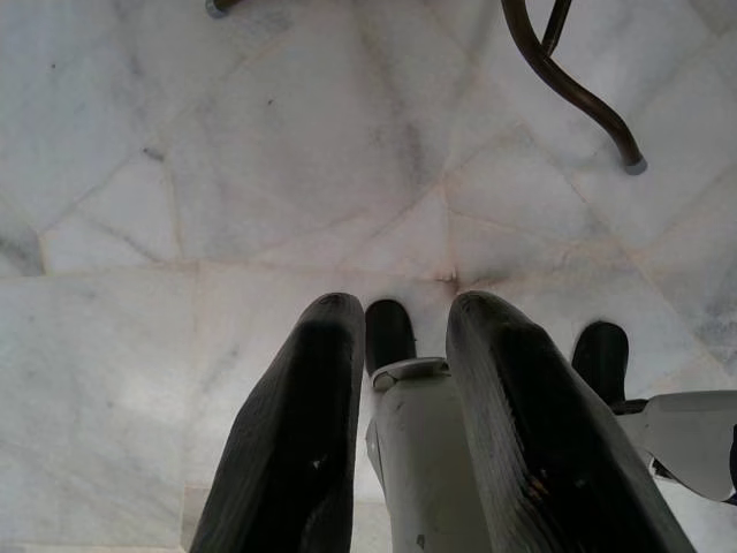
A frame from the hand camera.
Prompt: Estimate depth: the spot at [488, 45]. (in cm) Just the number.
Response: 65.5

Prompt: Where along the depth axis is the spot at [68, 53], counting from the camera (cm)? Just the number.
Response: 66.6

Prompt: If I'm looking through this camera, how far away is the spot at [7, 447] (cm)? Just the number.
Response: 65.1

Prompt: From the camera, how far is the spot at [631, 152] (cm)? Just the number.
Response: 60.5

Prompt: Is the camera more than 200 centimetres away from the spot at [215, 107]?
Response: no

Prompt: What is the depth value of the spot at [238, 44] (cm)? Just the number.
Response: 65.8

